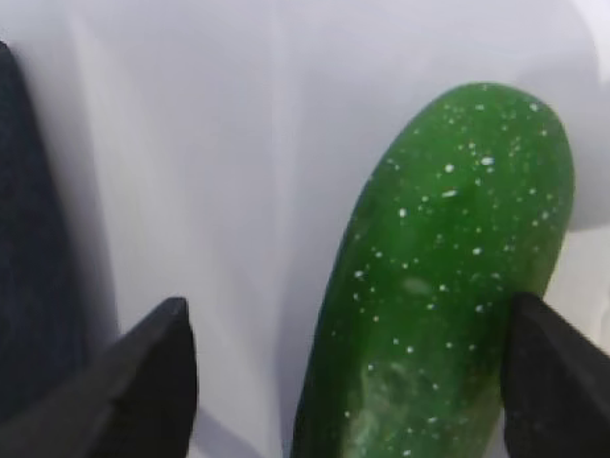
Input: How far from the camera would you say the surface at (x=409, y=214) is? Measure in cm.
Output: 12.1 centimeters
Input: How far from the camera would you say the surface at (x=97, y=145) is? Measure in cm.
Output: 22.4 centimeters
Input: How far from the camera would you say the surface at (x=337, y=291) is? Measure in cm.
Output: 13.6 centimeters
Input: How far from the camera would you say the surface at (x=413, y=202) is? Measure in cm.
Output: 12.1 centimeters
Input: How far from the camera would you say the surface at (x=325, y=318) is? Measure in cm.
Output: 14.1 centimeters
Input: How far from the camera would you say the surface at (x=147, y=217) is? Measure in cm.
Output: 22.0 centimeters
